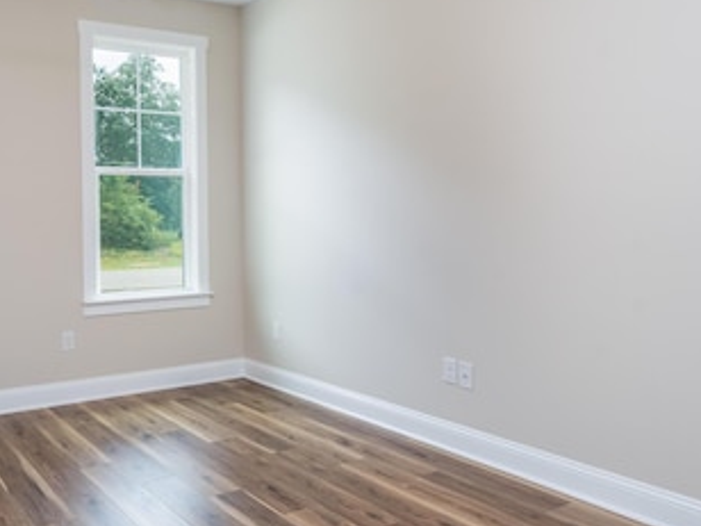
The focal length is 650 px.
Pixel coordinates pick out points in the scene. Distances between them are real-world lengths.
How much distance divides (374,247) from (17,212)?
2167mm

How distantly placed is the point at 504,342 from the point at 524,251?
1.43ft

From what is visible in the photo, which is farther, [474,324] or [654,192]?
[474,324]

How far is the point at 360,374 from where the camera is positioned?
3.93 metres

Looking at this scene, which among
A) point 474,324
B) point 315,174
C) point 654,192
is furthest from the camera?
point 315,174

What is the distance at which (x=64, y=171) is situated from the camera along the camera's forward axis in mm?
3872

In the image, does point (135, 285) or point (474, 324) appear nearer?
point (474, 324)

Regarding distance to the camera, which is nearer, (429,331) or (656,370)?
(656,370)

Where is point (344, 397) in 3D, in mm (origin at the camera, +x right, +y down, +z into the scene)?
(-66, 796, 4024)

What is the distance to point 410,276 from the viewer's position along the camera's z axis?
11.9ft

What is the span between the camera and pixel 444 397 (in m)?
3.50

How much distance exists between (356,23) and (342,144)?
27.4 inches

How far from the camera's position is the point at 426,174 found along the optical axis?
3.51 meters

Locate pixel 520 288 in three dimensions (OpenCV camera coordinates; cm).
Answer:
(72, 10, 317)

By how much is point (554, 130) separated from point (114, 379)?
2.98 m

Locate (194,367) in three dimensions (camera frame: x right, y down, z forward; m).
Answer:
(-1.13, 0.75, 4.57)

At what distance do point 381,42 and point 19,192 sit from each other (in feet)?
7.63

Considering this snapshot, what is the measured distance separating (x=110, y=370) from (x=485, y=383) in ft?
7.72

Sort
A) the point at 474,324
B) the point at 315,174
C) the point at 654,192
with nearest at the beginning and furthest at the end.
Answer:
the point at 654,192 < the point at 474,324 < the point at 315,174

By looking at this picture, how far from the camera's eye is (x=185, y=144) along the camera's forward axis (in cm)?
453

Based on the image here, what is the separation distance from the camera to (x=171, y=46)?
14.3 ft

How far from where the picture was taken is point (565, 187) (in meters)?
2.98

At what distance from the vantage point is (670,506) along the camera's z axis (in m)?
2.76
